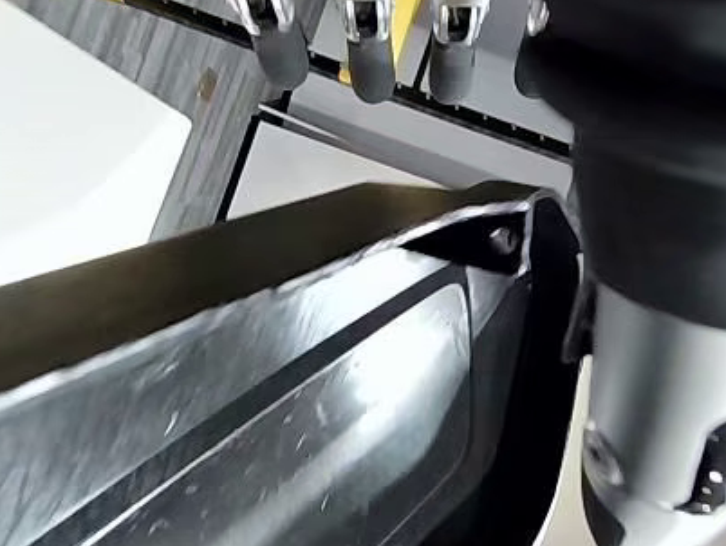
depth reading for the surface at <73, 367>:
3 in.
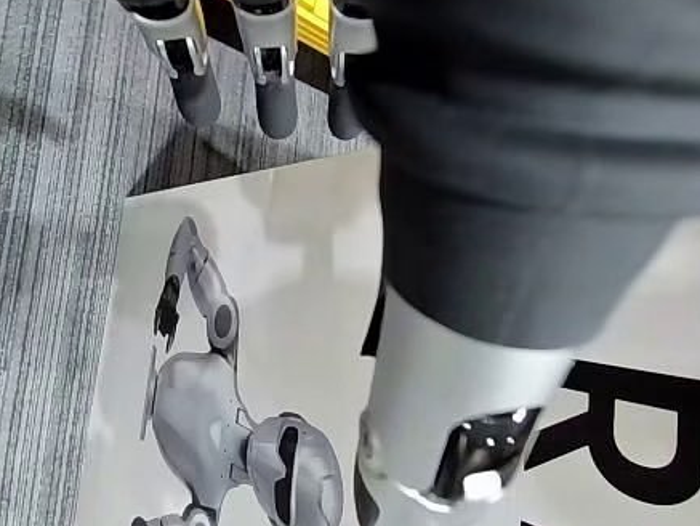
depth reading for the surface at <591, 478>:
8 in.
